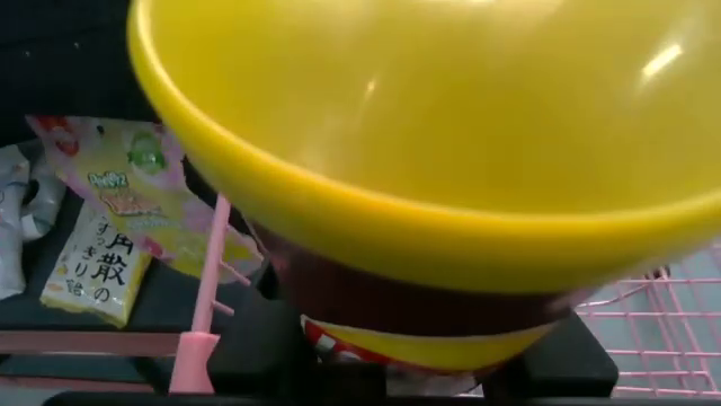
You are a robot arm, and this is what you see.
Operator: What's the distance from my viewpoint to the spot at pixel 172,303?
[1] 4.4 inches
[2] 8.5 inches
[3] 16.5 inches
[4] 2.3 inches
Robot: [3] 16.5 inches
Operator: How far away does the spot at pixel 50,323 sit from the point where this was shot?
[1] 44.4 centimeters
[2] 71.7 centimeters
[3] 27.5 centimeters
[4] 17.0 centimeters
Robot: [1] 44.4 centimeters
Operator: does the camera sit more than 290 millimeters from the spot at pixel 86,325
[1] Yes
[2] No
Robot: [1] Yes
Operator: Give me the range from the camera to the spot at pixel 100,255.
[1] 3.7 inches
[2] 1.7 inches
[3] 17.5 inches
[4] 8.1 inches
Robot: [3] 17.5 inches
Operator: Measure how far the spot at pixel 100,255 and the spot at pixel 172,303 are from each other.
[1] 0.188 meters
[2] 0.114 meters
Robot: [2] 0.114 meters
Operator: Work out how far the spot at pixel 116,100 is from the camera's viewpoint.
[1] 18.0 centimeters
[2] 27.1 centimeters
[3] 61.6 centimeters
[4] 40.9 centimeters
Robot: [2] 27.1 centimeters
